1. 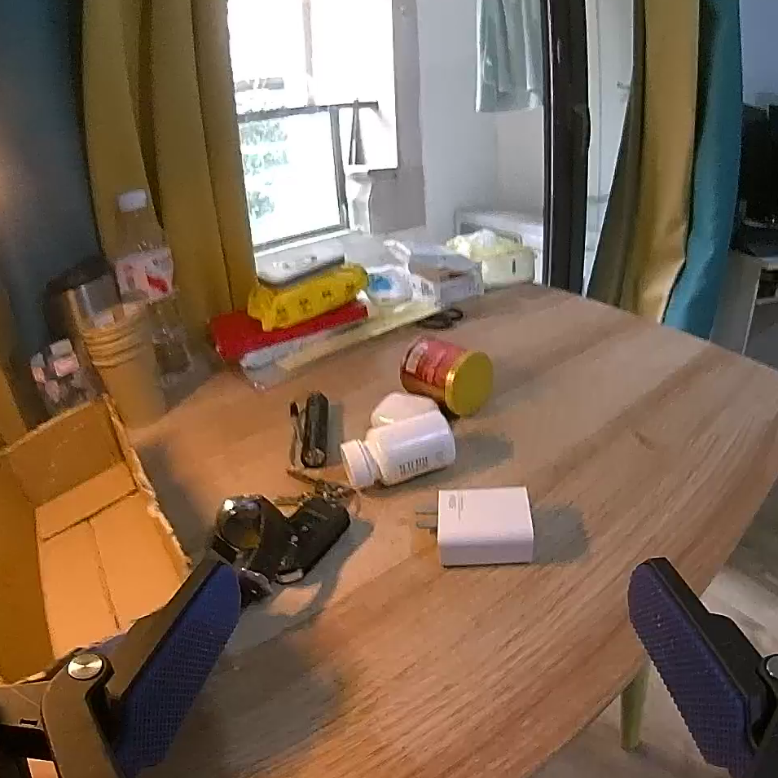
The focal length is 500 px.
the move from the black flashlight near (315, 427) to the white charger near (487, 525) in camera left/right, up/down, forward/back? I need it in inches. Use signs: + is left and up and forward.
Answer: -5.1, -2.2, -4.7
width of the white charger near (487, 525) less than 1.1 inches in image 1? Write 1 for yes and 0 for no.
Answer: 0
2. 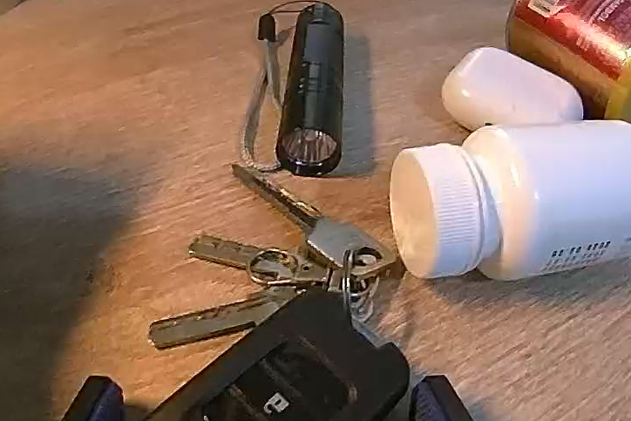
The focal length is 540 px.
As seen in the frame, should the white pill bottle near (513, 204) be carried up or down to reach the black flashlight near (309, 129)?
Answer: up
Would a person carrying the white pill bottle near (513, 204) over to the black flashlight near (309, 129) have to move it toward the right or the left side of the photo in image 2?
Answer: left
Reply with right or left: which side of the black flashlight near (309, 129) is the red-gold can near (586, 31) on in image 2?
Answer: right
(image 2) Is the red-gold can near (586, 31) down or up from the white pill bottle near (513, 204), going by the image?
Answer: up
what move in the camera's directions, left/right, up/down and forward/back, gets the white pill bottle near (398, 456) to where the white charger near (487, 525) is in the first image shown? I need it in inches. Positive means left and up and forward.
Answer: -2.2, -1.4, -2.2
